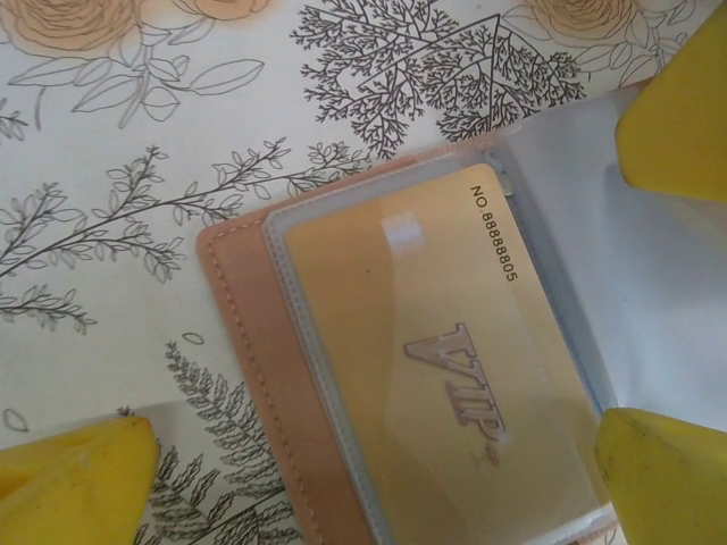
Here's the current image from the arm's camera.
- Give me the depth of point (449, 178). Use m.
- around 0.110 metres
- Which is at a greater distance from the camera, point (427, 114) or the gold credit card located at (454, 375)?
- point (427, 114)
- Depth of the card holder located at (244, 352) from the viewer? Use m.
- around 0.108 metres
